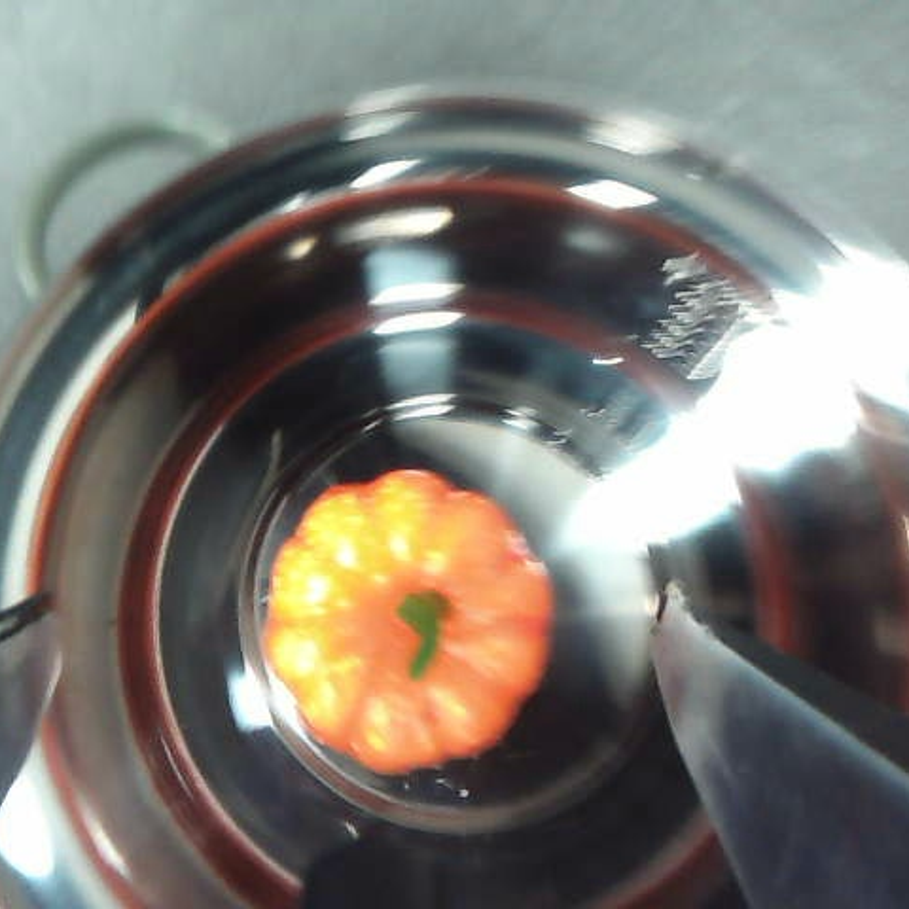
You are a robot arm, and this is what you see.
Measured from the camera, the pumpkin at pixel (411,620) is 20.2 cm away.
The real-world width of the pumpkin at pixel (411,620) is close to 7.2 cm.
